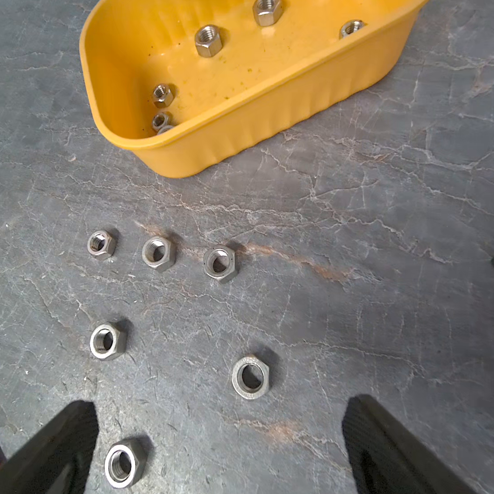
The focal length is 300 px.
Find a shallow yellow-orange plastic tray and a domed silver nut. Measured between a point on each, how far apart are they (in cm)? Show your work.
Shallow yellow-orange plastic tray: pixel (293, 67), depth ≈ 19.1 cm
Domed silver nut: pixel (126, 454), depth ≈ 20.8 cm
Offset across the image ≈ 26.5 cm
Depth offset = 20.8 - 19.1 = 1.7 cm
Distance = √(offset across the image² + depth offset²) = √(26.5² + 1.7²) = 26.6 cm
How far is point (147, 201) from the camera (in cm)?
26.7
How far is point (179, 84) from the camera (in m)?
0.298
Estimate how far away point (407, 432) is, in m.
0.075
